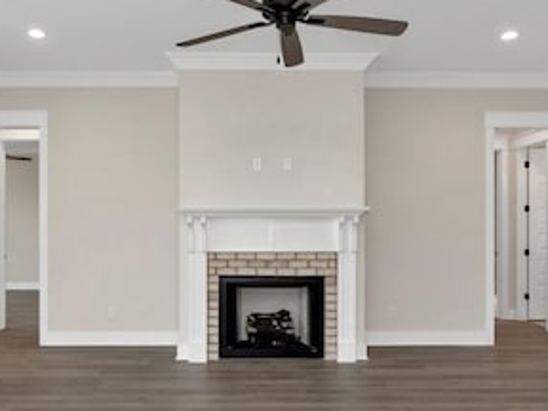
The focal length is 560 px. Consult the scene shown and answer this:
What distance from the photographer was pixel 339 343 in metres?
5.16

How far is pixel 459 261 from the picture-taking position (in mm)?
5790

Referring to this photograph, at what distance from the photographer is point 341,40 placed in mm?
4670

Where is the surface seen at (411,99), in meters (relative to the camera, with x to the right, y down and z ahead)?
(1.40, -1.08, 5.85)

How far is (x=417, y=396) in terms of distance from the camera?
13.2 feet

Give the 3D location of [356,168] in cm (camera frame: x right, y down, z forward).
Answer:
(74, -34, 519)

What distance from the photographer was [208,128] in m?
5.13

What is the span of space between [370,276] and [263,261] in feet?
3.99

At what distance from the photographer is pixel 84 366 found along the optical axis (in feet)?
15.6

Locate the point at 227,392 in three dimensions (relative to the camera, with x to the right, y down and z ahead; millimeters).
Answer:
(-348, 1368, 4060)

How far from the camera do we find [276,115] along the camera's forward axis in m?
5.15

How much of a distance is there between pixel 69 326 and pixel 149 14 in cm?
320

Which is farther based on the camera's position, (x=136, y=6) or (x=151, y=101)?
(x=151, y=101)

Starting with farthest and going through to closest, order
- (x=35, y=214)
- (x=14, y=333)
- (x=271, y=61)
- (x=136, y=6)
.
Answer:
1. (x=35, y=214)
2. (x=14, y=333)
3. (x=271, y=61)
4. (x=136, y=6)

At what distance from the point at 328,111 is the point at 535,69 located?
2186 mm

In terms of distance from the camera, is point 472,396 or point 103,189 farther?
point 103,189

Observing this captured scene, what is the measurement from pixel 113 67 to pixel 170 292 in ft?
7.46

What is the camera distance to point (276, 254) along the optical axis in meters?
5.21

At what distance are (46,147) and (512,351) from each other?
5021mm

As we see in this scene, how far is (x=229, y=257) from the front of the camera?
5.18 meters

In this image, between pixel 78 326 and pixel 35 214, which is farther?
pixel 35 214

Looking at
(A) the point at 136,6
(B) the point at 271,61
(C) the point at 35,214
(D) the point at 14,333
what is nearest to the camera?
(A) the point at 136,6

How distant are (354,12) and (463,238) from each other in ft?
9.22
